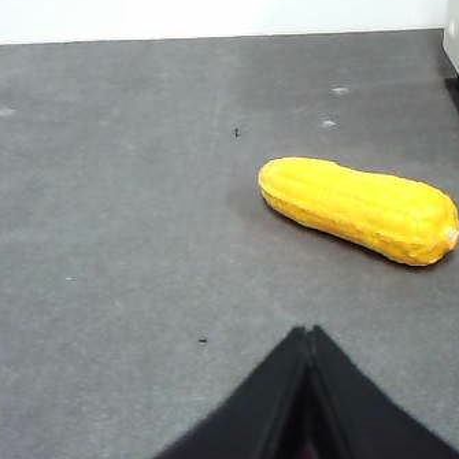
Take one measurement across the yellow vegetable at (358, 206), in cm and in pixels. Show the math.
True size ≈ 4.1 cm
Endpoints: (350, 241), (367, 172)
Size in the image = √((367 − 350)² + (241 − 172)²) = 71 px
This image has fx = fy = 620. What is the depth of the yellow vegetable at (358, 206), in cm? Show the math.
Distance from the camera = focal length × true size / size in the image = 620 × 4.1 / 71 = 35.8 cm
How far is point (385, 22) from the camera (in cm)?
74.5
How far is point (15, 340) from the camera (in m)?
0.31
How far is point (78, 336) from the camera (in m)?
0.31
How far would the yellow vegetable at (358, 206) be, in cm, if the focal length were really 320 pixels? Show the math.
Distance from the camera = focal length × true size / size in the image = 320 × 4.1 / 71 = 18.5 cm
